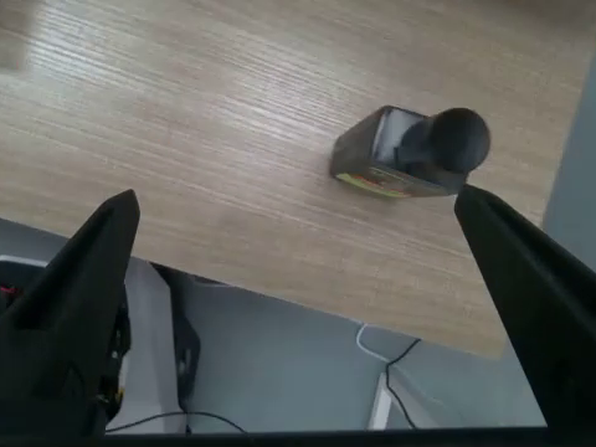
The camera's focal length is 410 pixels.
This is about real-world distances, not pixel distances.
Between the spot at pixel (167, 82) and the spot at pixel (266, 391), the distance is 95.7 cm.
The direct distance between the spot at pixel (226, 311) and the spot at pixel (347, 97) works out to 83.4 cm.
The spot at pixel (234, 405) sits 106.6 cm from the camera.
